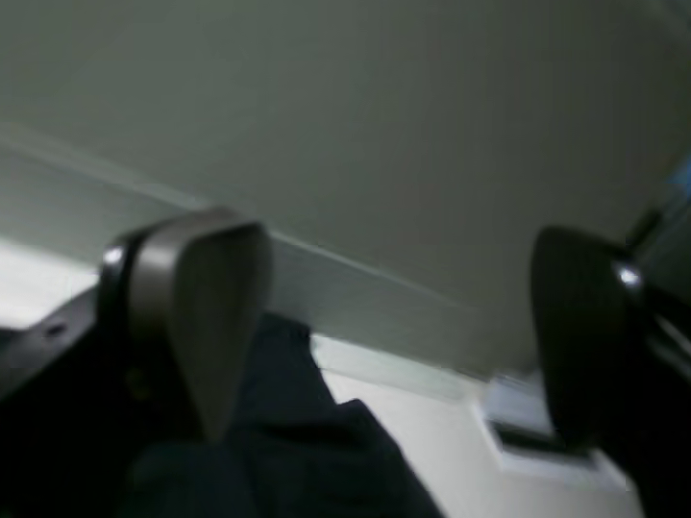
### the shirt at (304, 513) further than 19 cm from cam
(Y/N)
Y.

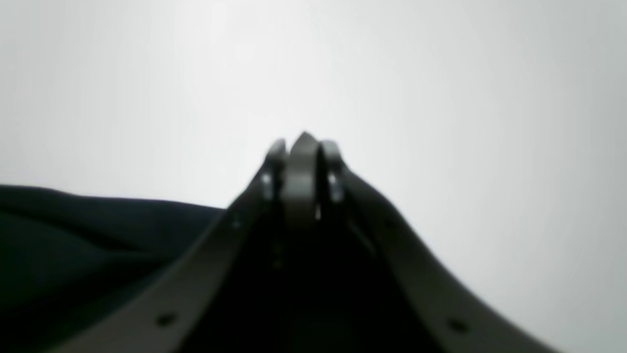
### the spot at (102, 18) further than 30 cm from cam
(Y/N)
N.

